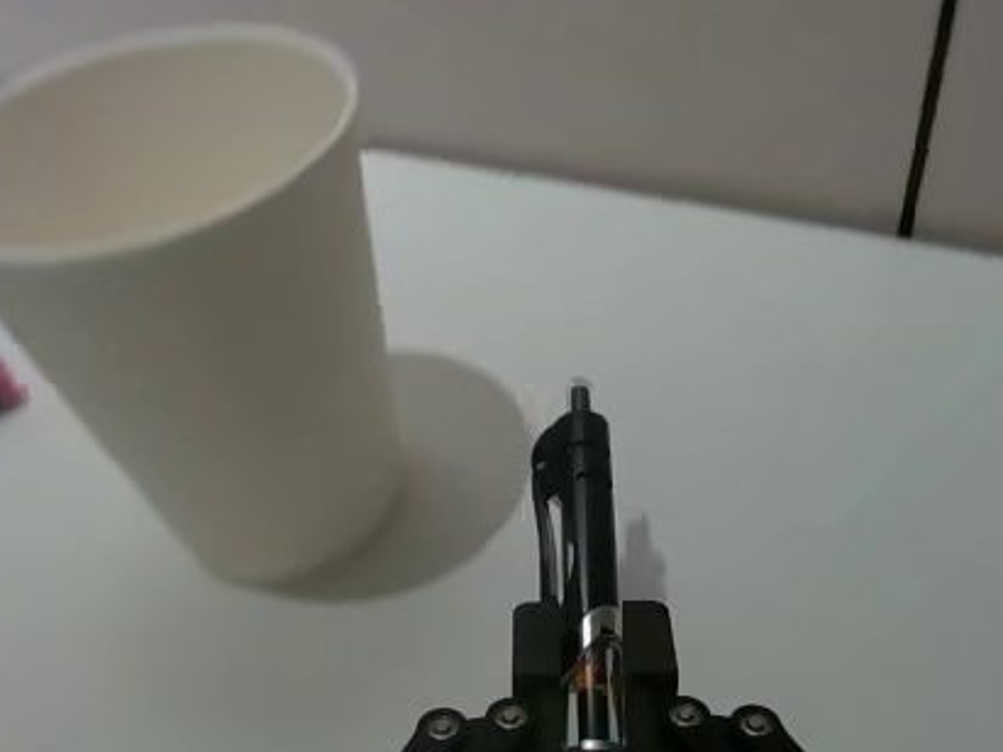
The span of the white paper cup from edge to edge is 80 mm.
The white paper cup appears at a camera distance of 231 mm.
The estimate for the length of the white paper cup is 121 mm.
